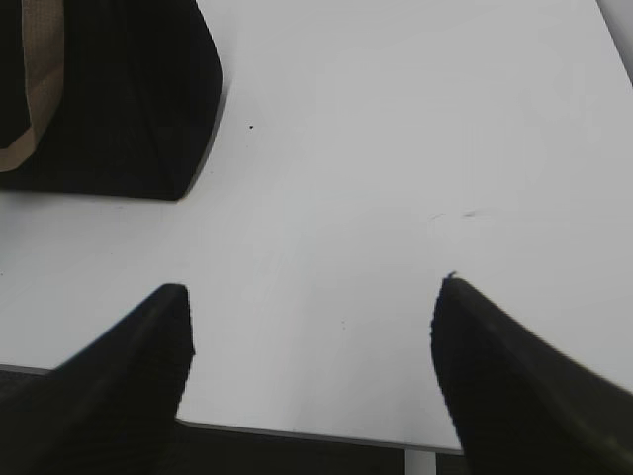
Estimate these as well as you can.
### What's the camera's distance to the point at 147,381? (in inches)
Around 3.7in

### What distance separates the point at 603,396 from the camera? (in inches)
Around 2.8in

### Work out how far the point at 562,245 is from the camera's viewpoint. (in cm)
Around 38.0cm

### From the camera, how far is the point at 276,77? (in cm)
Around 49.2cm

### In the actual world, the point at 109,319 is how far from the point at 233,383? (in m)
Around 0.106m

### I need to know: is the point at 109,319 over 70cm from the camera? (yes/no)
No

